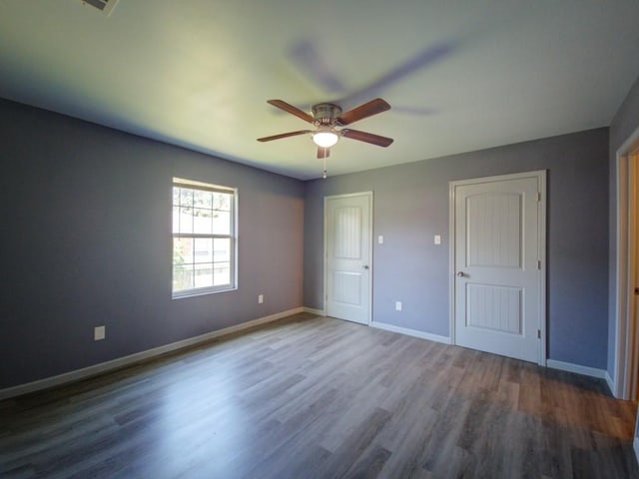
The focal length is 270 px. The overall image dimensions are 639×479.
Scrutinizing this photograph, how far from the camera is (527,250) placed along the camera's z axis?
119 inches

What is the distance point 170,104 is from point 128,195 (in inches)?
47.7

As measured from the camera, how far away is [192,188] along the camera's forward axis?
11.8ft

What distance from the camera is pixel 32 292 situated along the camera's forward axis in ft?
7.79

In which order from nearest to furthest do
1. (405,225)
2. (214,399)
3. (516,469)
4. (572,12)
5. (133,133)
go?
(572,12), (516,469), (214,399), (133,133), (405,225)

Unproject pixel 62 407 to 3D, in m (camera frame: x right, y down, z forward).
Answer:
(-2.03, 1.33, 2.16)

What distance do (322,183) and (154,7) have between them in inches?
142

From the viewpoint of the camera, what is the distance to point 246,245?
4.14m

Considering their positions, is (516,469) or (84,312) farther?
(84,312)

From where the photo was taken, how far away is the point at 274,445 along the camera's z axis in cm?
178

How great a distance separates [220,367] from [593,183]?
4.18 meters

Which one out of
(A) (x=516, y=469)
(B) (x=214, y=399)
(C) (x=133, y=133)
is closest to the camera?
(A) (x=516, y=469)

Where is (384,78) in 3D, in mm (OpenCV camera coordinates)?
(447, -1103, 1879)

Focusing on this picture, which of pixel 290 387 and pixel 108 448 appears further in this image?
pixel 290 387

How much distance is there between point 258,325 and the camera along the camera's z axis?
13.9 ft

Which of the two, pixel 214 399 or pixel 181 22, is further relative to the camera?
pixel 214 399

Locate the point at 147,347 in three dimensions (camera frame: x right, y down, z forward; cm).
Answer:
(-193, 121, 307)

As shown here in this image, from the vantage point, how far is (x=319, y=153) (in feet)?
8.64

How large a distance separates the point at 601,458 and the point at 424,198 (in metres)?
2.84

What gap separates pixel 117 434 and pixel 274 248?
118 inches

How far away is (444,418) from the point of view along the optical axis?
2070mm

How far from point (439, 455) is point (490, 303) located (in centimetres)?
210

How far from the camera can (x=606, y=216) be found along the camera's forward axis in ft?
8.66
